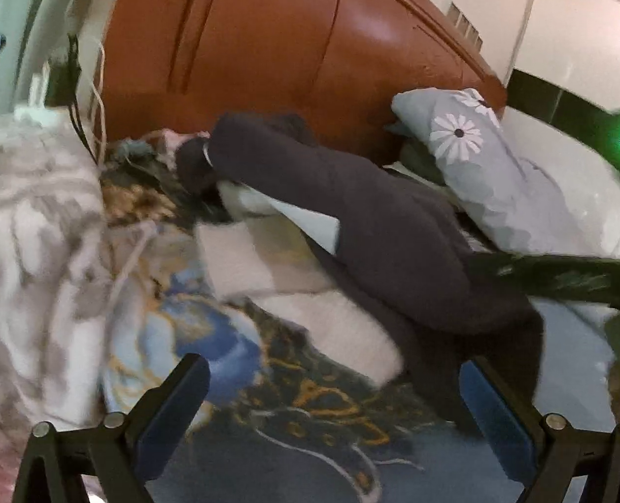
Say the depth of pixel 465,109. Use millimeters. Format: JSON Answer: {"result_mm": 618}
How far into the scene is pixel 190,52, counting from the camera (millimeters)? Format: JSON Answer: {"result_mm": 365}
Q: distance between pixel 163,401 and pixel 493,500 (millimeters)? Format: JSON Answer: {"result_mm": 200}
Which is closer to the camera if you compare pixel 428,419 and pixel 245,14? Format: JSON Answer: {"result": "pixel 428,419"}
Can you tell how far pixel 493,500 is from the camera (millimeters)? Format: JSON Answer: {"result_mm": 116}
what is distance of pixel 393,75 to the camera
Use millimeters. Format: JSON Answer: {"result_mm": 634}
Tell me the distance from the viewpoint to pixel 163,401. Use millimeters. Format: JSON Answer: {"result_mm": 73}
